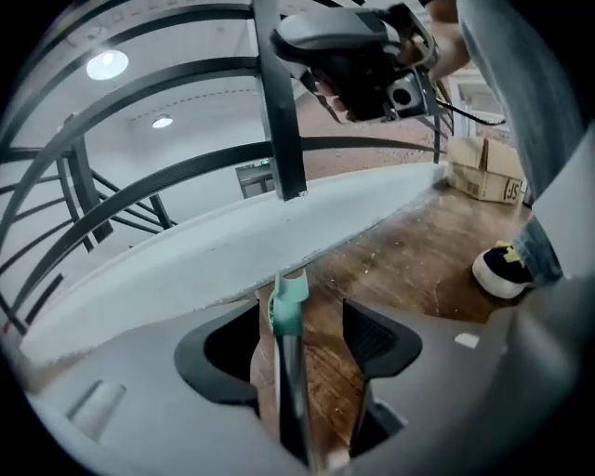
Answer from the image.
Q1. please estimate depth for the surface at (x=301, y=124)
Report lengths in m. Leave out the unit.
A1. 4.037

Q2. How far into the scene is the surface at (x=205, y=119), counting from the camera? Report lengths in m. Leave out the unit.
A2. 3.110

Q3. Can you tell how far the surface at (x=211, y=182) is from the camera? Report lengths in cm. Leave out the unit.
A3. 411.0

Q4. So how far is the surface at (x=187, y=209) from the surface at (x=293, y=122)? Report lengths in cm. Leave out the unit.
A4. 529.9

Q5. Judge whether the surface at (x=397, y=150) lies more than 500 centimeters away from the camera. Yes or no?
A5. no

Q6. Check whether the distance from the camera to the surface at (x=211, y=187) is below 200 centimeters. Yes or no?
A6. no

